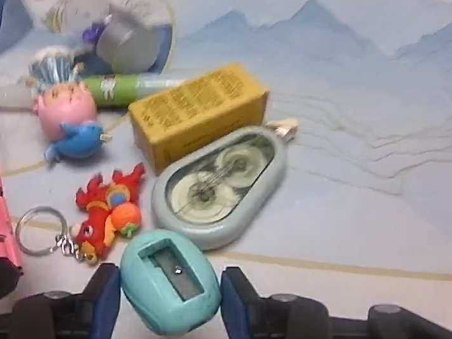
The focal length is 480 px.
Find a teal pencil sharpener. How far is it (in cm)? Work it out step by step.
Pixel: (170, 291)
Opposite edges: (137, 235), (200, 326)
Size in pixels = √((200 − 137)² + (326 − 235)²) = 111 px
True size ≈ 3.5 cm
Distance = focal length × true size ÷ size in pixels = 480 × 3.5 ÷ 111 = 15.1 cm
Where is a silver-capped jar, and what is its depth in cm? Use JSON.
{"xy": [118, 35], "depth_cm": 28.8}
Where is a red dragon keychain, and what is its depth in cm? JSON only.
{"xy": [110, 218], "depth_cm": 24.4}
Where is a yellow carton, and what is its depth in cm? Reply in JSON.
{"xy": [199, 113], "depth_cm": 25.3}
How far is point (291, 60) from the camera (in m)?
0.316
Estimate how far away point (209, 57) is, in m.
0.323
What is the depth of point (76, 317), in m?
0.103
